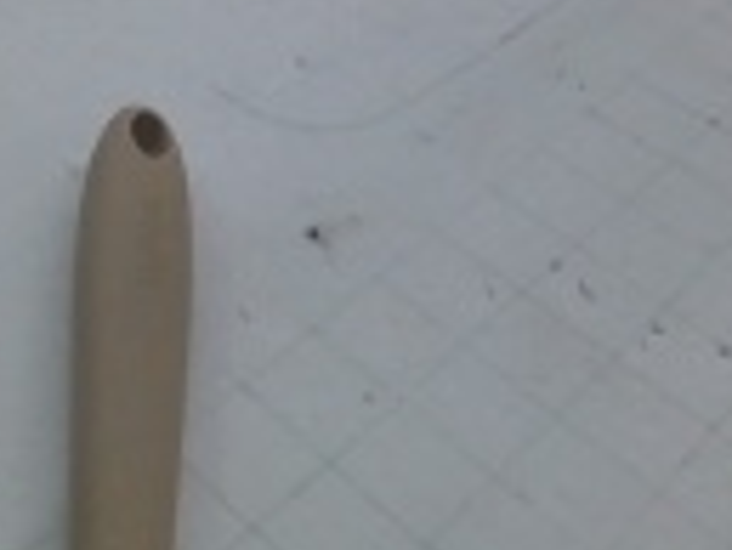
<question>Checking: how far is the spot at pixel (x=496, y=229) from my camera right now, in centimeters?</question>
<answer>approximately 27.5 centimeters</answer>
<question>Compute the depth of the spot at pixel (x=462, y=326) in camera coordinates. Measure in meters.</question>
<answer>approximately 0.256 meters</answer>
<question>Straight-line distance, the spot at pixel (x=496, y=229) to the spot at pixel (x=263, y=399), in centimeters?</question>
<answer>approximately 6.9 centimeters</answer>
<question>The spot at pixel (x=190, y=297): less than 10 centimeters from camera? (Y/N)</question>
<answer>N</answer>
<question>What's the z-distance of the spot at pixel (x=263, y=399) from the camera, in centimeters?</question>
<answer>approximately 24.0 centimeters</answer>
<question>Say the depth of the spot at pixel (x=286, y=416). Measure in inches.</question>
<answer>approximately 9.4 inches</answer>
